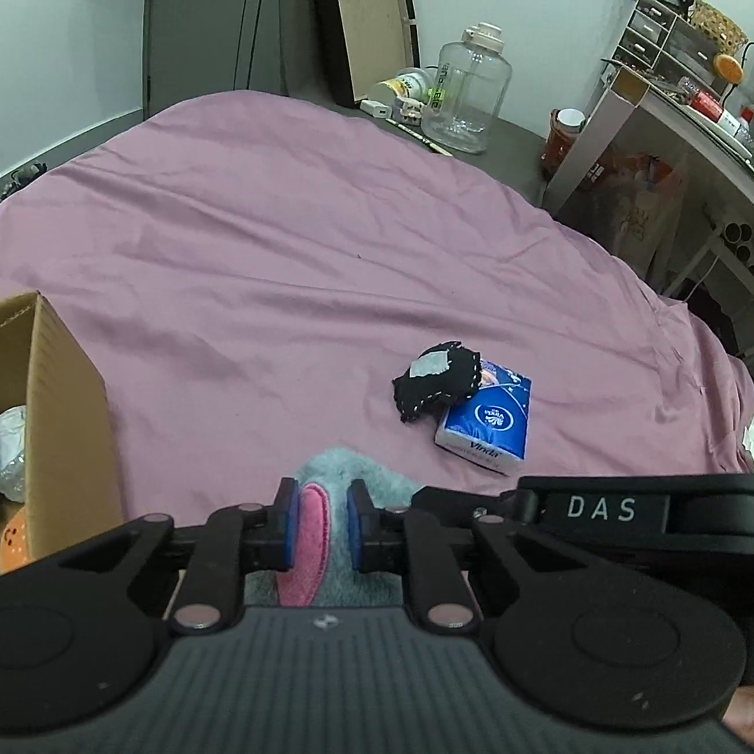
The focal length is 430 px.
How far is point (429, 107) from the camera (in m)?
0.579
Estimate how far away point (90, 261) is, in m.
0.288
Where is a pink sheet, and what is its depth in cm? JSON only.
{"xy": [249, 260], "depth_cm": 31.0}
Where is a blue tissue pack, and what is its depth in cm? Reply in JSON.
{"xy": [488, 428], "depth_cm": 22.9}
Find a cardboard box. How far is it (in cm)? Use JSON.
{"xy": [4, 354], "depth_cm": 16.8}
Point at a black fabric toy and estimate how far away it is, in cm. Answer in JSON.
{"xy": [443, 375], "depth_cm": 23.7}
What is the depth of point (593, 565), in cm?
6.6
